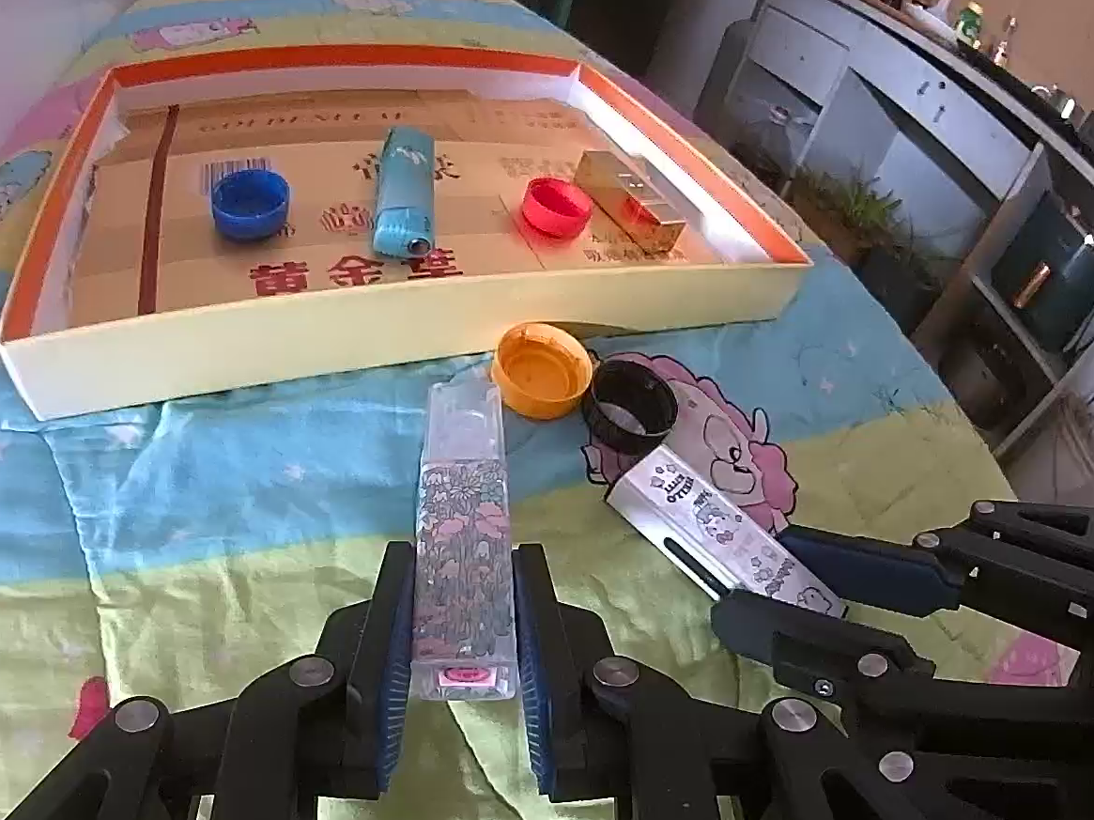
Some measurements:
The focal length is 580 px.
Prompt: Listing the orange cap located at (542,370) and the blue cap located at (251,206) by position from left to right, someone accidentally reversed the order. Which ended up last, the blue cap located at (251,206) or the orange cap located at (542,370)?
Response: The blue cap.

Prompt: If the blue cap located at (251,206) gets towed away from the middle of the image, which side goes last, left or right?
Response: Right.

